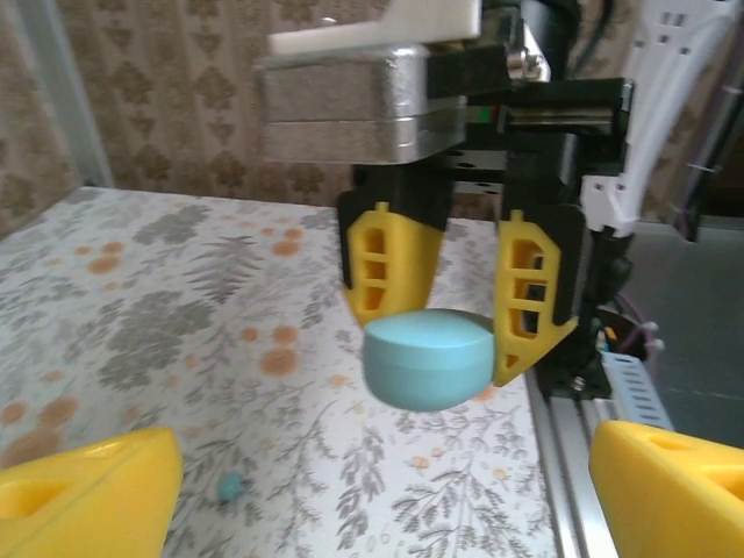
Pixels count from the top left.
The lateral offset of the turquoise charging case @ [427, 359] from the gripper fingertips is 1.4 centimetres to the right.
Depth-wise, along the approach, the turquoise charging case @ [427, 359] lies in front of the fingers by 4.5 centimetres.
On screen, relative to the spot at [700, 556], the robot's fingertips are higher.
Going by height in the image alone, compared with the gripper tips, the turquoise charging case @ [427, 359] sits higher.
